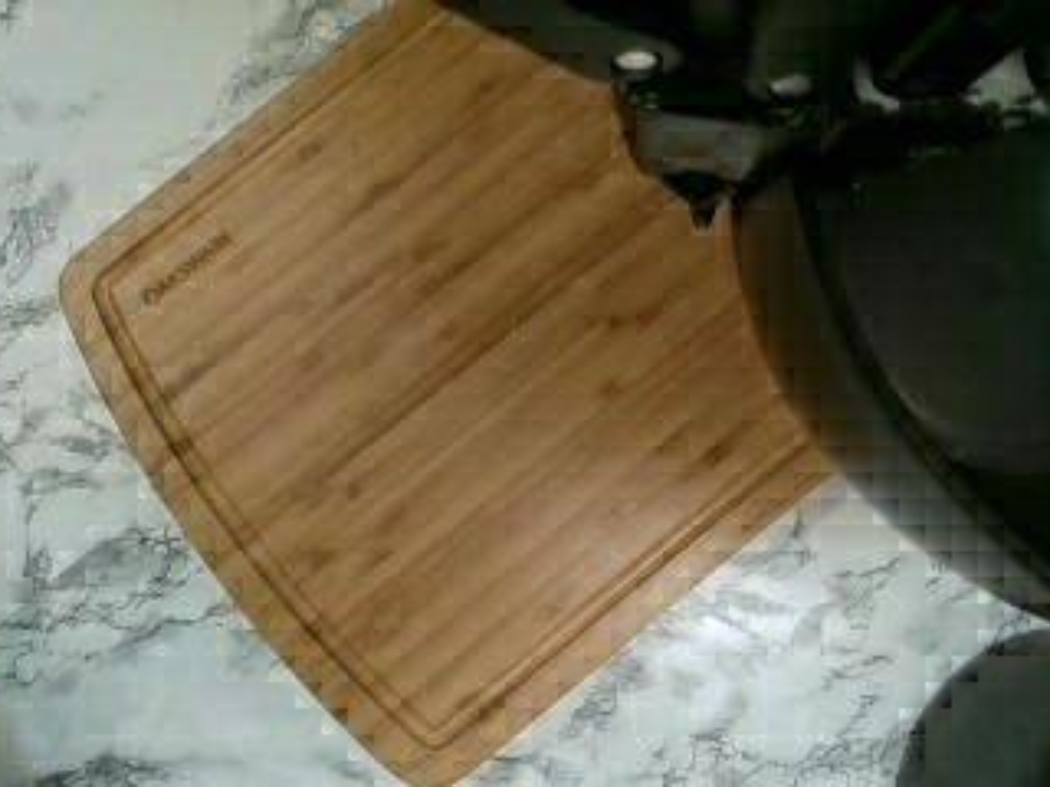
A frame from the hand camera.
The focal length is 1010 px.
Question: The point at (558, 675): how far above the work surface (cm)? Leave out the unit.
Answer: 1.5

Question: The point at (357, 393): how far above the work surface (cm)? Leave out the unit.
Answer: 1.5

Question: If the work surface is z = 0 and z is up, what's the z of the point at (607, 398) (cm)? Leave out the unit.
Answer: 1.6

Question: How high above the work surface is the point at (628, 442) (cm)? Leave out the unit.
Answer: 1.6

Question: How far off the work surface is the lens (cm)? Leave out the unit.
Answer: 45.4

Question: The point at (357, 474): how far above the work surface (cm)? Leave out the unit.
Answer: 1.6

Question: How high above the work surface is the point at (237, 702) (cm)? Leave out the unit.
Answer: 0.0

